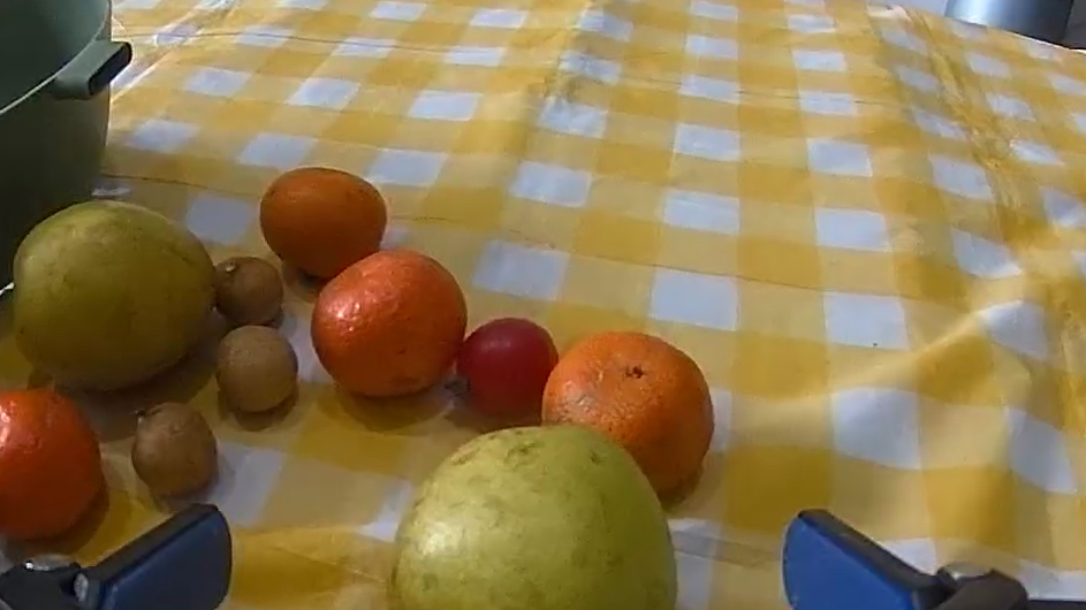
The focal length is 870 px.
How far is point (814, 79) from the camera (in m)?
0.43
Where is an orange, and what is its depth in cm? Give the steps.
Pixel: (392, 317)
Edge pixels: (321, 361), (461, 291)
Size in pixels = √((461 − 321)² + (361 − 291)²) = 157 px
Physical size ≈ 4.5 cm
Distance from the camera = focal length × physical size ÷ size in pixels = 870 × 4.5 ÷ 157 = 24.9 cm
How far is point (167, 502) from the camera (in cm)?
22.9
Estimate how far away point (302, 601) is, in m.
0.21
